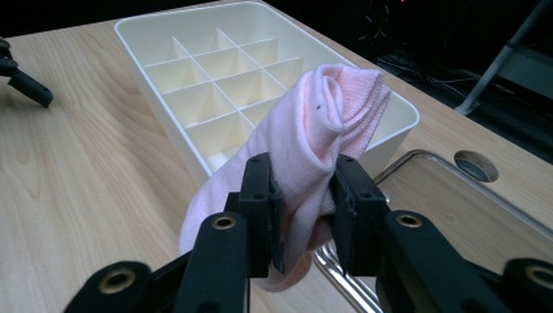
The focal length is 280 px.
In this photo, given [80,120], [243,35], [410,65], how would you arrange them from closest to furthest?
1. [80,120]
2. [243,35]
3. [410,65]

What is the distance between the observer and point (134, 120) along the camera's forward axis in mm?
325

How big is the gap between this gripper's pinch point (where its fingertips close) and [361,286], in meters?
0.157

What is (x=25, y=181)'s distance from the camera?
25.6 centimetres

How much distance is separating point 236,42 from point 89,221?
0.296 meters

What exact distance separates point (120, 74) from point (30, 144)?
0.142 meters

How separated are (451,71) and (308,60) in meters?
1.878

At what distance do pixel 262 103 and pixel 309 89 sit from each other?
206 millimetres

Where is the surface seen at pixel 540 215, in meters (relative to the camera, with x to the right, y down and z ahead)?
(0.274, 0.062, 0.292)

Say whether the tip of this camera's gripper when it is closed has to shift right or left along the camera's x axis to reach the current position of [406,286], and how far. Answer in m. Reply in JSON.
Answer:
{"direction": "right", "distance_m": 0.017}

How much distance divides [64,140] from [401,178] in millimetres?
358

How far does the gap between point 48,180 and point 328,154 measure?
28.7 cm

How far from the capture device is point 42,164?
0.271 metres

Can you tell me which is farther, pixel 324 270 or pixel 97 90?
pixel 97 90

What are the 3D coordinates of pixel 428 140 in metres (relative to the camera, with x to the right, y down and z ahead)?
(0.193, -0.020, 0.357)

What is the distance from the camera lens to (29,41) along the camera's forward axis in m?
0.416

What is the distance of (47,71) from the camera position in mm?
371

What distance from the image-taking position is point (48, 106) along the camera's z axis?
0.326 meters

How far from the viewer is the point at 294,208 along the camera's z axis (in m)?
0.088

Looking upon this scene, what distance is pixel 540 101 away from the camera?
1.535 m

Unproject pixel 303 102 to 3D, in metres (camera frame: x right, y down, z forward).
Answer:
(0.008, -0.016, 0.086)

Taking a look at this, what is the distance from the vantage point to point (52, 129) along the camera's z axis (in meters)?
0.302

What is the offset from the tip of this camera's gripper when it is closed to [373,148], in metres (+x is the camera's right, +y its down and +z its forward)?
(0.067, -0.013, 0.108)

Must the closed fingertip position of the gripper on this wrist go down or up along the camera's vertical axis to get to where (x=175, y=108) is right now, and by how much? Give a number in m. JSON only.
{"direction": "up", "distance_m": 0.057}

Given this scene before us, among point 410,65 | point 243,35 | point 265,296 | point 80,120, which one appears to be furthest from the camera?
point 410,65

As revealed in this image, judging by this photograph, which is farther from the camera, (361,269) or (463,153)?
(463,153)

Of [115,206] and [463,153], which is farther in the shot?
[463,153]
